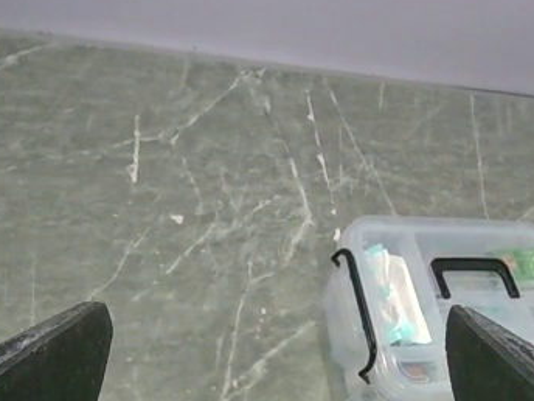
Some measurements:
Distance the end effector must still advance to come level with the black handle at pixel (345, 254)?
around 9.3 in

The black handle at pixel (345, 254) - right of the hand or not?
yes

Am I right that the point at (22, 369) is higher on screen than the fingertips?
no

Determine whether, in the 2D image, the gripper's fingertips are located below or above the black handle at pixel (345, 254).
below

